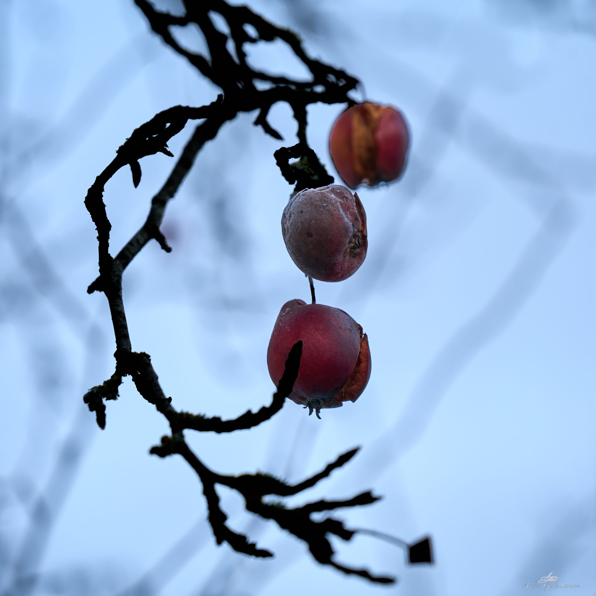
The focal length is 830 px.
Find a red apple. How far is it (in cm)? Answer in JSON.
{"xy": [320, 354], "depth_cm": 31.2}
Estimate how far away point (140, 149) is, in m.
0.278
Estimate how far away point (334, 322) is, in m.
0.319
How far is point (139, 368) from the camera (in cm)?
27.1
